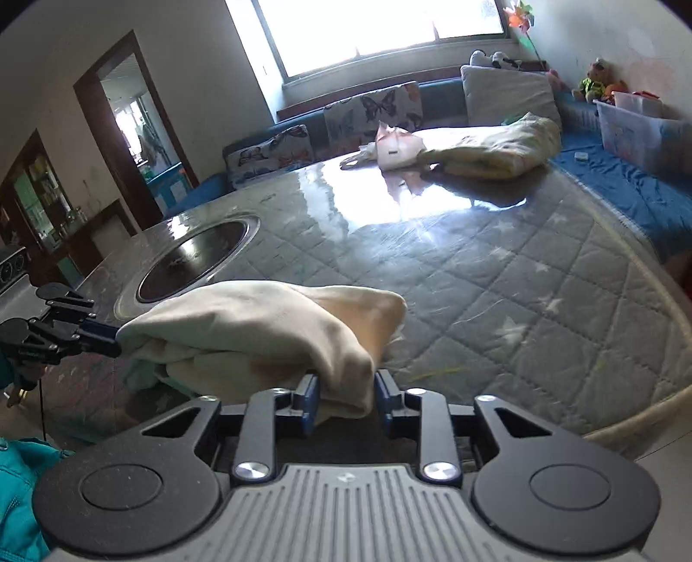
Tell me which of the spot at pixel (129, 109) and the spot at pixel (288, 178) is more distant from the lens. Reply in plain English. It would be the spot at pixel (129, 109).
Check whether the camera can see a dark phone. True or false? False
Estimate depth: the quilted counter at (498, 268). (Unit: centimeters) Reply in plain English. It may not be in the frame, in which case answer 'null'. I'd estimate 24.6 cm.
